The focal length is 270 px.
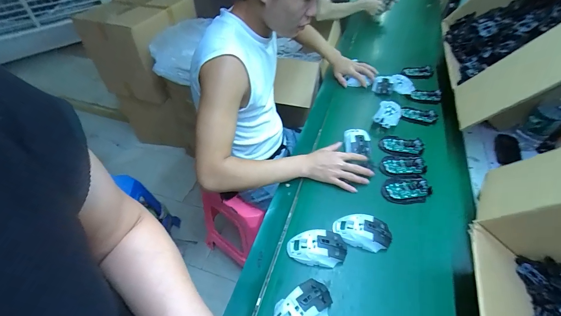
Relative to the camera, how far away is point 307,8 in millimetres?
589

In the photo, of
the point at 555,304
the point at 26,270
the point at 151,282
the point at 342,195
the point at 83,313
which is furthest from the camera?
the point at 342,195

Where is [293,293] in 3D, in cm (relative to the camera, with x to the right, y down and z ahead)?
(2.3, 23.5, 47.0)

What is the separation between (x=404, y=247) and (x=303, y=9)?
545mm

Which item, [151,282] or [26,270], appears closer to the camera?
[26,270]

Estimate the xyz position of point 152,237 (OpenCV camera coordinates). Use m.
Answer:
(-0.152, 0.094, 0.320)

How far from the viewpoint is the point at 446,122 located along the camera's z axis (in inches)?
32.41

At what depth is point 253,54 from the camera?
0.642m

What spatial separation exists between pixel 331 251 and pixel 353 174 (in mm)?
204

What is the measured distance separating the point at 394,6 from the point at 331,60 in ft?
2.203

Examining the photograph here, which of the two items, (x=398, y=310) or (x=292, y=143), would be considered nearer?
(x=398, y=310)

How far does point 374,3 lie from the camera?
130.0cm

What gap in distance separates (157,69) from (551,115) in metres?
1.387

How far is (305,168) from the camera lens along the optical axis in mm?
654

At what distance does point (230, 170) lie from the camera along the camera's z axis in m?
0.608

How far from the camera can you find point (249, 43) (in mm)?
650

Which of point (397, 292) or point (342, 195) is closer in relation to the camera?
point (397, 292)

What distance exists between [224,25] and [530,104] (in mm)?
807

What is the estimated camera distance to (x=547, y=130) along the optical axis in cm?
70.1

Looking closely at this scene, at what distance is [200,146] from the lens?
599 mm

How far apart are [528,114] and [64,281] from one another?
98.8 cm

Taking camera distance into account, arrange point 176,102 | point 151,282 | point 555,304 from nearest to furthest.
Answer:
point 151,282
point 555,304
point 176,102

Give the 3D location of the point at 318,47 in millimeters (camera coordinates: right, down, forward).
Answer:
(142, -417, 1025)
